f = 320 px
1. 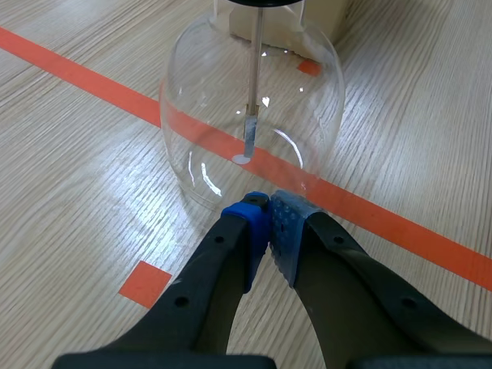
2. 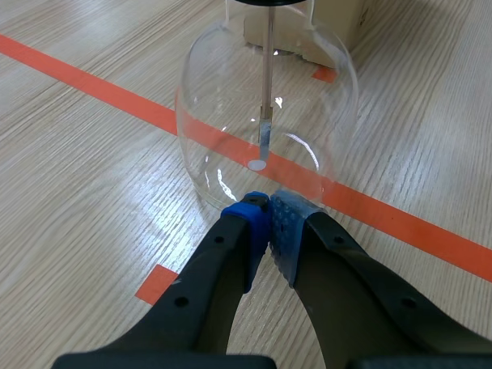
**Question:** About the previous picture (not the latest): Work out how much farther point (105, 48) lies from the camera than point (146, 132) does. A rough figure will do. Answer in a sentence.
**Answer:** Relative to point (146, 132), point (105, 48) is further back by 43 millimeters.

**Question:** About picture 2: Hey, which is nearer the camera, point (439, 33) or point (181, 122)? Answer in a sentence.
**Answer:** In the depth comparison of point (439, 33) and point (181, 122), the closer one is point (181, 122).

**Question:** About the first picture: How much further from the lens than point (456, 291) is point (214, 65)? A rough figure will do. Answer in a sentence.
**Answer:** With point (456, 291) set to zero depth, point (214, 65) sits at 85 millimeters.

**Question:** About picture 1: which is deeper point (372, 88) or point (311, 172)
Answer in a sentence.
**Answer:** Measured from the camera, the farther of point (372, 88) and point (311, 172) is point (372, 88).

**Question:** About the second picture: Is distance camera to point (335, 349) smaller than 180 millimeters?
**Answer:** yes

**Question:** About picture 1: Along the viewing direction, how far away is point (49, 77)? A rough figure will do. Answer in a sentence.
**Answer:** Point (49, 77) lies at roughly 237 millimeters from the camera.

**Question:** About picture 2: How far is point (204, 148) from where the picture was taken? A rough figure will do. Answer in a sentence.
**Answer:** Measured from the camera, point (204, 148) is 215 millimeters away.

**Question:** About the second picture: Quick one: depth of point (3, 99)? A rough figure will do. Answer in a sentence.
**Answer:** Point (3, 99) is at a depth of 244 millimeters.

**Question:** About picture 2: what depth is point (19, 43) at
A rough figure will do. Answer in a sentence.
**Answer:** Point (19, 43) lies at roughly 288 millimeters from the camera.

